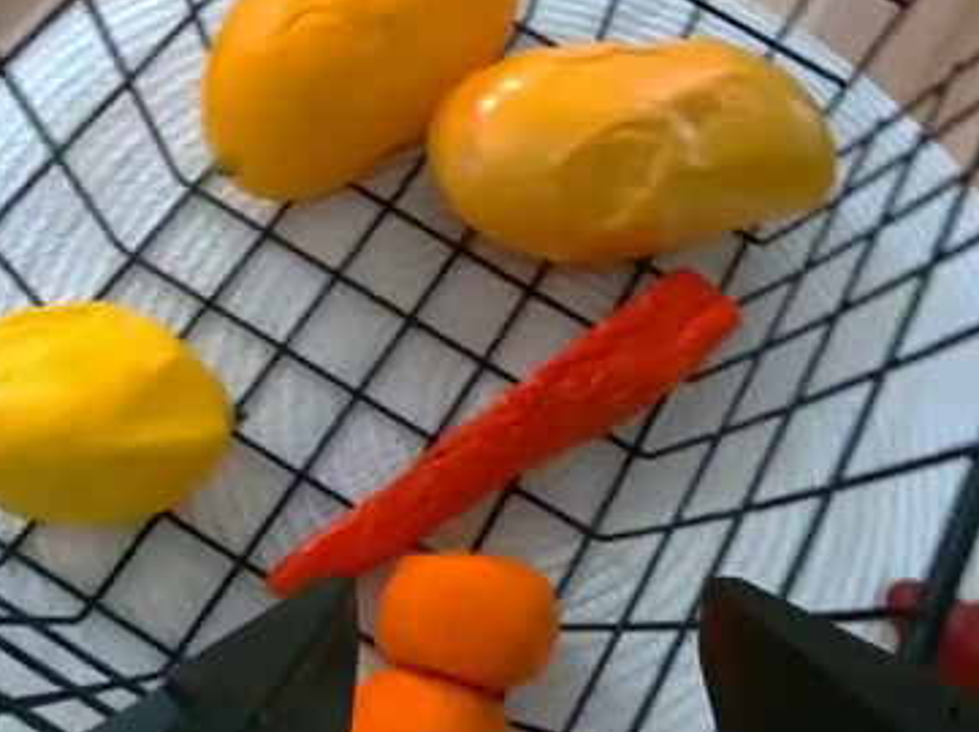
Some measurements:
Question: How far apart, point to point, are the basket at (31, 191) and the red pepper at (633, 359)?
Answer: Roughly 17.4 centimeters in a straight line.

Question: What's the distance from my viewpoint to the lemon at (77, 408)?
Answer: That's 19.5 centimeters.

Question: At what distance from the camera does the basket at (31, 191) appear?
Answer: About 24.6 centimeters from the camera.

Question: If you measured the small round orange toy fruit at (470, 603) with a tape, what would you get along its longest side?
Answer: Probably 4.0 centimeters.

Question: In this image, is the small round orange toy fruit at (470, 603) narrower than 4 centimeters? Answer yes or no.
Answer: yes

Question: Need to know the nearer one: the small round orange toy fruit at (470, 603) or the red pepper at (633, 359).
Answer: Looks like the small round orange toy fruit.

